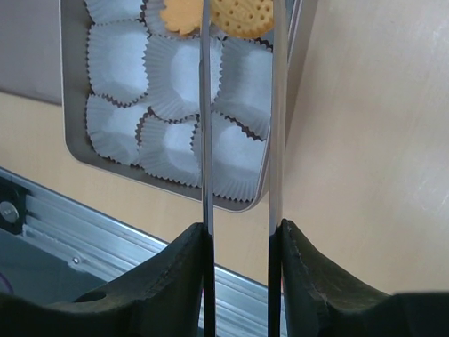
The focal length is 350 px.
**Is the tray at (75, 20) closer to the image's left edge than to its right edge?
A) no B) yes**
B) yes

**Suppose the arm on whichever side of the frame is closer handles the tray at (75, 20). Is that the right-side arm?
A) yes B) no**
B) no

